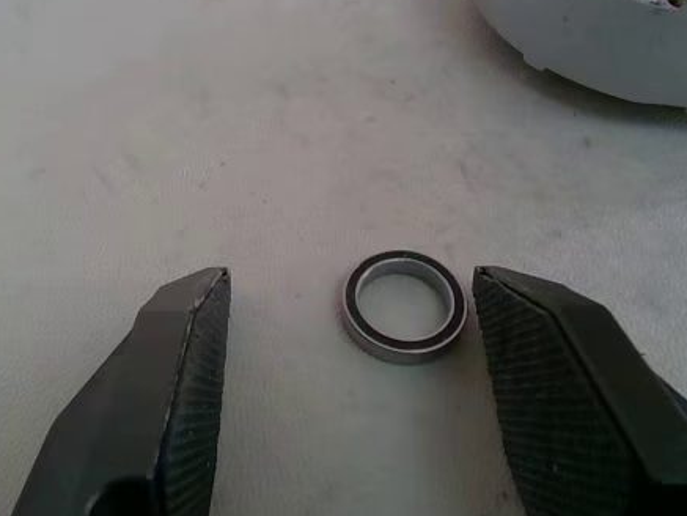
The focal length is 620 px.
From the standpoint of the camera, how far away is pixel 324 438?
93 millimetres

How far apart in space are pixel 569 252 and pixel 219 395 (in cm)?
6.9

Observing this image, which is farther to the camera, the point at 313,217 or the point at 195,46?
the point at 195,46

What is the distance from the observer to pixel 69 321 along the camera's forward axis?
0.10 m

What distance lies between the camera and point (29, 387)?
0.306ft

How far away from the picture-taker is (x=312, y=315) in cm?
10.6

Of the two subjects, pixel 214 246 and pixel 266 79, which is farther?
pixel 266 79

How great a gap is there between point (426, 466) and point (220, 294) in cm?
4.2

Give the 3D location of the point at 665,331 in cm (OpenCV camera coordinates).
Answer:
(5.4, 1.2, 10.8)

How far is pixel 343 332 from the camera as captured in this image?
0.10 metres

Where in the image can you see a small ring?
(406, 305)

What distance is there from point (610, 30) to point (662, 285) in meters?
0.05

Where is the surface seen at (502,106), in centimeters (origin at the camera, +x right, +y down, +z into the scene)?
(3.6, -3.5, 14.2)

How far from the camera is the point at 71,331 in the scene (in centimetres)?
10.0

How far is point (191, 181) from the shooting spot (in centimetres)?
12.2

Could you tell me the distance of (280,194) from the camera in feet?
0.40

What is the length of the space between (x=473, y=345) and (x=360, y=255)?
2.6cm
